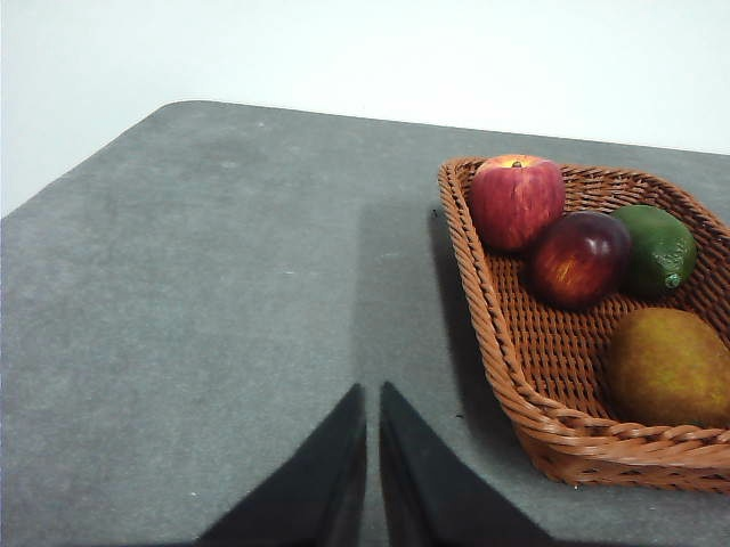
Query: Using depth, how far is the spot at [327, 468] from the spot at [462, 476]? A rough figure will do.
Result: approx. 2 cm
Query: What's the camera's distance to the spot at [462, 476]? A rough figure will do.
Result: approx. 8 cm
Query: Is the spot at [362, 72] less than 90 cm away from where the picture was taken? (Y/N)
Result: Y
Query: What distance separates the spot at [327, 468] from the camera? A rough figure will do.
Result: approx. 8 cm
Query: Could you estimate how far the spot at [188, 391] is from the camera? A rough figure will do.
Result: approx. 27 cm
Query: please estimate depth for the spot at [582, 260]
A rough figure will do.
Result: approx. 32 cm
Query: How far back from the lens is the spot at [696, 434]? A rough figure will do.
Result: approx. 20 cm
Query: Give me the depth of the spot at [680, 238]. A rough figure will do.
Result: approx. 34 cm
